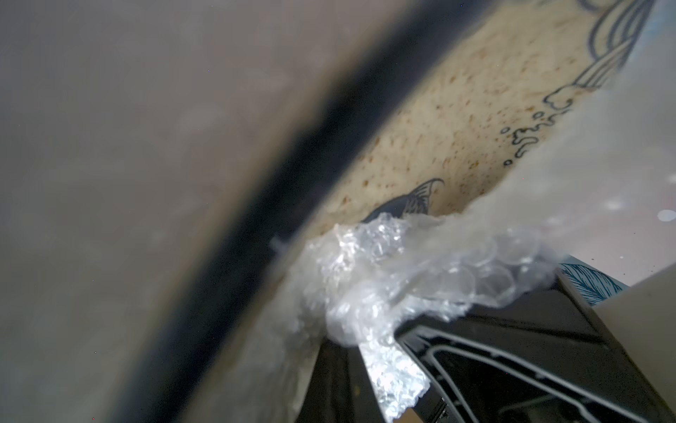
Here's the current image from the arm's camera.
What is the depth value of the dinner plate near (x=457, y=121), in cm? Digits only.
8.4
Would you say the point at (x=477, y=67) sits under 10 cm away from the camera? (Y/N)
Y
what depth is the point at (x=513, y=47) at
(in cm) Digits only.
7.6
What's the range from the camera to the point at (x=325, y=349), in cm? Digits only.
8.1
